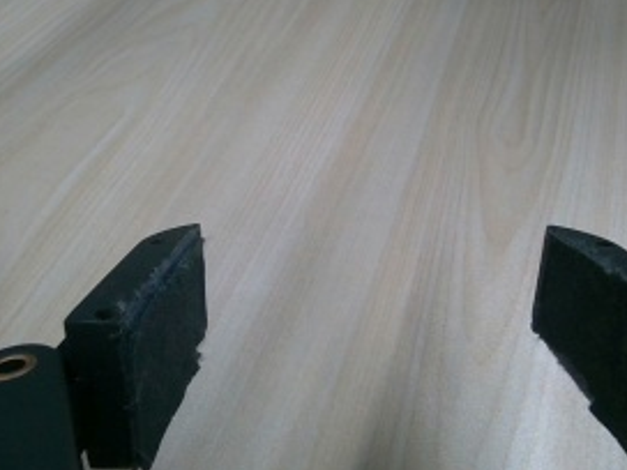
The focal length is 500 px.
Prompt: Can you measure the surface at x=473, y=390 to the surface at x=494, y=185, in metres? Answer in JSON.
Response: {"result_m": 0.081}

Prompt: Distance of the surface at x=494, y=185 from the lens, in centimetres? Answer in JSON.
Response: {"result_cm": 18.8}

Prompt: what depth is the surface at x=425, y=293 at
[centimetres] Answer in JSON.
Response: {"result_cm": 16.2}

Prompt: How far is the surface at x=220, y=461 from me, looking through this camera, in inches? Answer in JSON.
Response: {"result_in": 5.3}

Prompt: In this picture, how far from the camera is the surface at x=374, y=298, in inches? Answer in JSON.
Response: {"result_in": 6.4}

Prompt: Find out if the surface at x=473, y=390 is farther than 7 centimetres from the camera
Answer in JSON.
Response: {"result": true}

